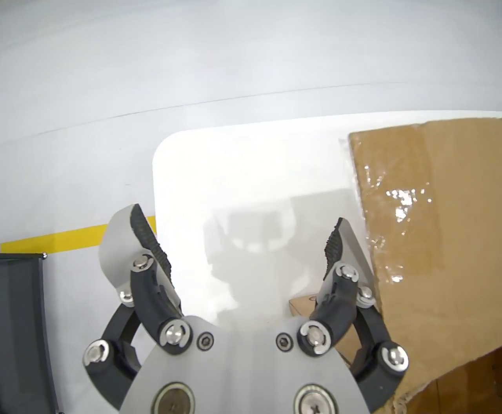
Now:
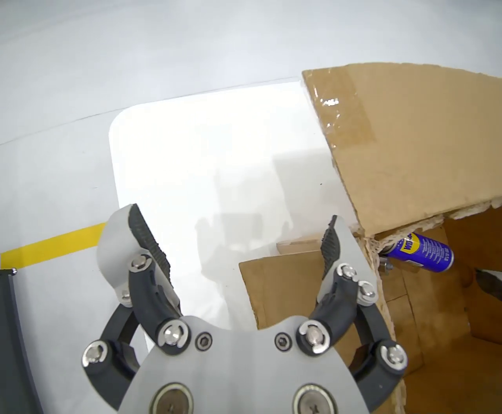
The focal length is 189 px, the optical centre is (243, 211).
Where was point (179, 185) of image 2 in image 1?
[218, 224]
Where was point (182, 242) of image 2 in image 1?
[217, 286]
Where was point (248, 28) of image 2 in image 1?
[292, 34]
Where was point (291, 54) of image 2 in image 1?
[335, 64]
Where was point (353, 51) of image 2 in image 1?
[401, 64]
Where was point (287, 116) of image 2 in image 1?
[338, 156]
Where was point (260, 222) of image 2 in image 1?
[298, 274]
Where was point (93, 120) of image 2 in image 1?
[131, 119]
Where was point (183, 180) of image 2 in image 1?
[223, 220]
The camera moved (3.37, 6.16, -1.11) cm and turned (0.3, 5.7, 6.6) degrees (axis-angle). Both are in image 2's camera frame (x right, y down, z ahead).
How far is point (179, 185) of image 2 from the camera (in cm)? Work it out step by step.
Match in image 1: (218, 224)
Lens distortion: small
Corrected for the turn = (218, 224) rotated by (-0.3, -5.7, -6.6) degrees = (200, 229)
Disparity in y = 229 - 185 = 44 px
Pixels from centre = 229 - 211 = 18 px
Depth = (focal length * move down - pixels from centre * move ahead) / disparity = (189 * 6.16 - 18 * (-1.11)) / 44 = (1164.24 - (-19.98)) / 44 = 1184.22 / 44 = 26.9 cm
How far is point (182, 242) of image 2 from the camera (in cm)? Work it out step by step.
Match in image 1: (217, 286)
Lens distortion: small
Corrected for the turn = (217, 286) rotated by (-0.3, -5.7, -6.6) degrees = (207, 292)
Disparity in y = 292 - 242 = 50 px
Pixels from centre = 292 - 211 = 81 px
Depth = (focal length * move down - pixels from centre * move ahead) / disparity = (189 * 6.16 - 81 * (-1.11)) / 50 = (1164.24 - (-89.91)) / 50 = 1254.15 / 50 = 25.1 cm
